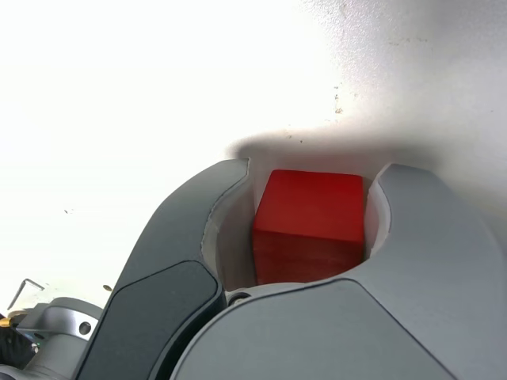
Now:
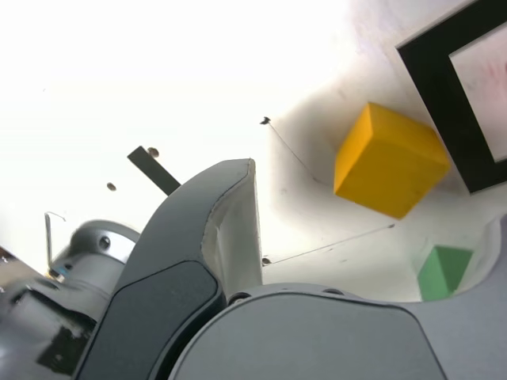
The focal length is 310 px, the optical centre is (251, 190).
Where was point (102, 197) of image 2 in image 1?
[94, 290]
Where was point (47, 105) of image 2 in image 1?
[64, 222]
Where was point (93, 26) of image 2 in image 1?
[141, 198]
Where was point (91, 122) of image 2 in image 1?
[107, 247]
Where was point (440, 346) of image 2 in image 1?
on the gripper
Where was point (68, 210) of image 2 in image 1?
[51, 285]
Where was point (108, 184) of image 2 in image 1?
[105, 286]
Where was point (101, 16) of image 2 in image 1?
[154, 197]
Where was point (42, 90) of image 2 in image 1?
[63, 211]
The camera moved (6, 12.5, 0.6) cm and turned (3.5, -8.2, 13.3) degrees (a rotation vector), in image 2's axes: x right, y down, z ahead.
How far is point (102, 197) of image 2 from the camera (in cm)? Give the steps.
Match in image 1: (94, 290)
Lens distortion: small
With the camera's turn undone = (94, 290) rotated by (-3.5, 8.2, -13.3) degrees = (171, 333)
Parallax in y = 333 - 197 = 136 px
Pixels from centre = 333 - 190 = 143 px
Depth = (focal length × move down - pixels from centre × move ahead) / parallax = (310 × 12.5 - 143 × 0.6) / 136 = (3875 - 85.8) / 136 = 3789.2 / 136 = 27.9 cm
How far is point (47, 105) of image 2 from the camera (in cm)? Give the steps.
Match in image 1: (64, 222)
Lens distortion: small
With the camera's turn undone = (64, 222) rotated by (-3.5, 8.2, -13.3) degrees = (131, 273)
Parallax in y = 273 - 105 = 168 px
Pixels from centre = 273 - 190 = 83 px
Depth = (focal length × move down - pixels from centre × move ahead) / parallax = (310 × 12.5 - 83 × 0.6) / 168 = (3875 - 49.8) / 168 = 3825.2 / 168 = 22.8 cm
